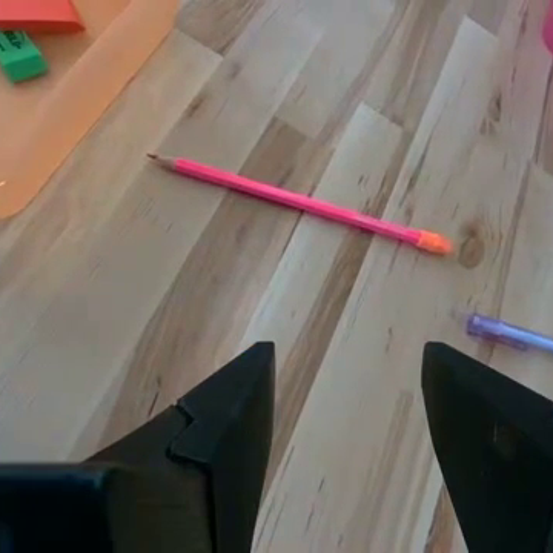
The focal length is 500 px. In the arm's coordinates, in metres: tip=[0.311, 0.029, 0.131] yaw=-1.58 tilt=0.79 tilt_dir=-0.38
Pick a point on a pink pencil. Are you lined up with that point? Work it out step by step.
Pink pencil: at (433, 243)
Spot straight below the gripper: (230, 426)
Offset right in the picture: about 0.117 m
Offset up in the picture: about 0.111 m
Picture right, in the arm's axes = (cos(yaw), sin(yaw)) = (cos(-1.58), sin(-1.58)) = (-0.009, -1.000)
Picture up, in the arm's axes = (-sin(yaw), cos(yaw)) = (1.000, -0.009)
Move = offset right * picture right + offset up * picture up = 0.117 * (-0.009, -1.000) + 0.111 * (1.000, -0.009) = (0.110, -0.118) m
Target = tip + move = (0.311, 0.029) + (0.110, -0.118) = (0.421, -0.089) m
Distance to move = sqrt(0.110^2 + (-0.118)^2) = 0.161 m
Lined up (within 0.02 m)? 0.161 >= 0.02, so no
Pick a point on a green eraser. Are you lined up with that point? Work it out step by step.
Green eraser: at (13, 51)
Spot straight below the gripper: (230, 426)
Offset right in the picture: about -0.126 m
Offset up in the picture: about 0.179 m
Picture right, in the arm's axes = (cos(yaw), sin(yaw)) = (cos(-1.58), sin(-1.58)) = (-0.009, -1.000)
Picture up, in the arm's axes = (-sin(yaw), cos(yaw)) = (1.000, -0.009)
Move = offset right * picture right + offset up * picture up = -0.126 * (-0.009, -1.000) + 0.179 * (1.000, -0.009) = (0.180, 0.124) m
Target = tip + move = (0.311, 0.029) + (0.180, 0.124) = (0.491, 0.153) m
Distance to move = sqrt(0.180^2 + 0.124^2) = 0.219 m
Lined up (within 0.02 m)? 0.219 >= 0.02, so no
